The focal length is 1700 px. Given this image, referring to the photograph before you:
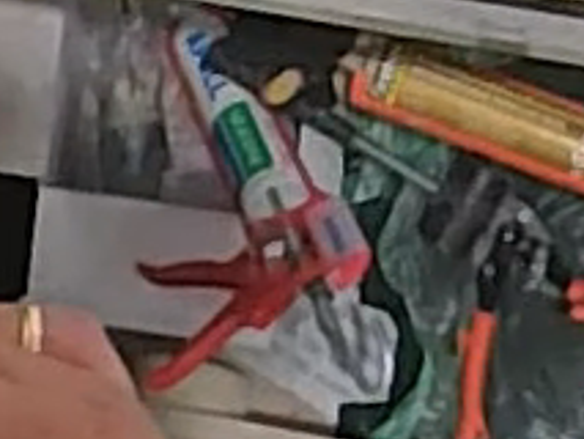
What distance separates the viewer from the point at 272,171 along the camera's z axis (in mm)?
1221

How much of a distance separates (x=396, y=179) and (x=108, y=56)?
26.0 centimetres

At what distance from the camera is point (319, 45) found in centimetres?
125.5

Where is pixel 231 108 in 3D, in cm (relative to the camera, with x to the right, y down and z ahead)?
(-4.5, -8.3, 127.1)

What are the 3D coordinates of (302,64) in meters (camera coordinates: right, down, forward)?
(0.008, -0.115, 1.256)

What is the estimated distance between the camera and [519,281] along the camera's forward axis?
131.6cm

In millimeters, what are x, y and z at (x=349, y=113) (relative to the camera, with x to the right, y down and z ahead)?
(44, -80, 1294)

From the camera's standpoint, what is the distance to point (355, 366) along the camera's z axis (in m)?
1.323

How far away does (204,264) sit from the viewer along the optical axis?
121.4 centimetres

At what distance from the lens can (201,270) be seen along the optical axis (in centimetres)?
121.3

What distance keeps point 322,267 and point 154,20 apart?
1.011ft

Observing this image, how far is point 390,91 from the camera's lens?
125.1 centimetres

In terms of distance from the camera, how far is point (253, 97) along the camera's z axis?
1269mm

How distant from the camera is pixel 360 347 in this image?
4.345 feet
